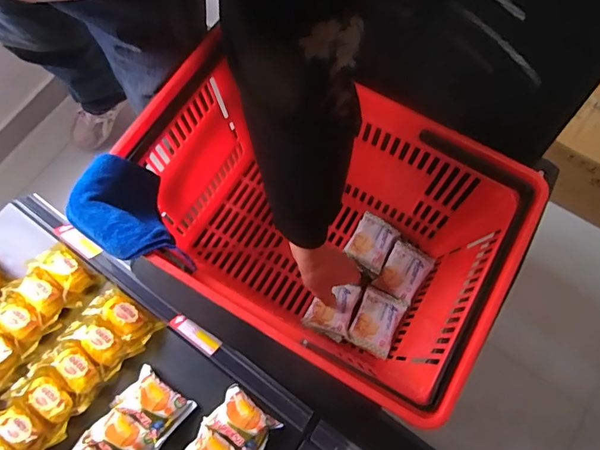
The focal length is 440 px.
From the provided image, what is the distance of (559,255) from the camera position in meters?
1.277

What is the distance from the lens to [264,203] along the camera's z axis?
763mm

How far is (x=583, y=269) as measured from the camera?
1.271 m

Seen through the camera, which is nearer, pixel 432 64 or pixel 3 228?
pixel 432 64

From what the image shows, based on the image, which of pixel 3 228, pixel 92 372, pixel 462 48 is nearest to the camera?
pixel 462 48

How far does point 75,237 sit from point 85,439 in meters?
0.346

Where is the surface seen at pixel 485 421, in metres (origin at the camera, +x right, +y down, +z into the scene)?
(0.438, 0.465, 1.032)

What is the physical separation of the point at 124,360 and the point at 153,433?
0.406 feet

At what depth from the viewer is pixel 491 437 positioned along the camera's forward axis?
101.0 centimetres

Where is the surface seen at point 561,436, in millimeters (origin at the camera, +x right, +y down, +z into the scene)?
(602, 486, 1002)

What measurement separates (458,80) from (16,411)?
2.742 feet

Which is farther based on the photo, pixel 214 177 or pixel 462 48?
pixel 214 177

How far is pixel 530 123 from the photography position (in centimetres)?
56.4

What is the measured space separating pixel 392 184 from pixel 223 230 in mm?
293

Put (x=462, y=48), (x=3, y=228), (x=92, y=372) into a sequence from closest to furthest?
1. (x=462, y=48)
2. (x=92, y=372)
3. (x=3, y=228)

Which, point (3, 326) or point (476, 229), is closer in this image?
point (476, 229)

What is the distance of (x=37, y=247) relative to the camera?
2.523 ft

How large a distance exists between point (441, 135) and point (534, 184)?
12.2 cm

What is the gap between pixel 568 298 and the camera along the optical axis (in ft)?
4.478

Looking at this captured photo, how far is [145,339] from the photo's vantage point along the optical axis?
720 millimetres

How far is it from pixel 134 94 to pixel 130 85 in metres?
0.021

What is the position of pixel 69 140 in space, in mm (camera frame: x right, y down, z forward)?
(-642, -234, 1212)

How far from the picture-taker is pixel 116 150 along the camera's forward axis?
54.0cm
